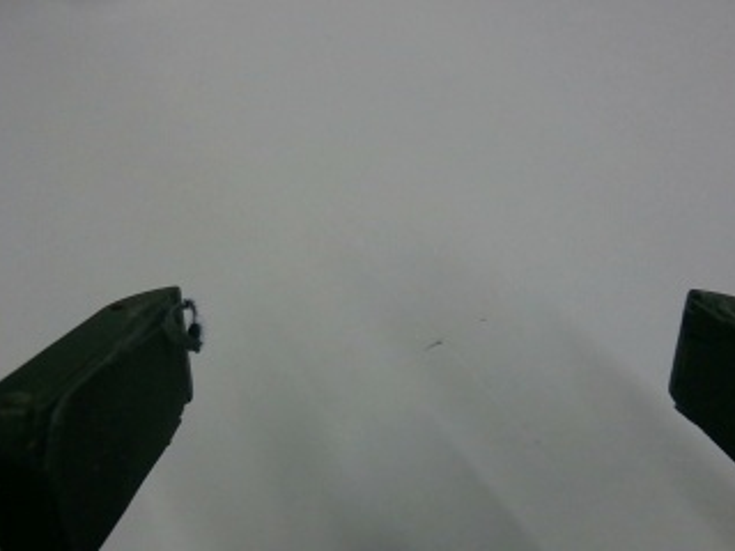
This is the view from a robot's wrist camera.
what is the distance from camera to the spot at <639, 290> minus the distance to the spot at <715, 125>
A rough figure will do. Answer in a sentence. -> Depth difference is -2 inches.
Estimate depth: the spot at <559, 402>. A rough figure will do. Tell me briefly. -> Approximately 6 inches.
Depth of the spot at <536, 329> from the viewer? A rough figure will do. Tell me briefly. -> Somewhere near 6 inches.
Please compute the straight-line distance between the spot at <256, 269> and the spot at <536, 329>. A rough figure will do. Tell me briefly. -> approx 4 inches
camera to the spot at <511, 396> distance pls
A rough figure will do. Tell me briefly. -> 6 inches, roughly.
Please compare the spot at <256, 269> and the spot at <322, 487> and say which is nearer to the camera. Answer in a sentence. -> It's the spot at <322, 487>.
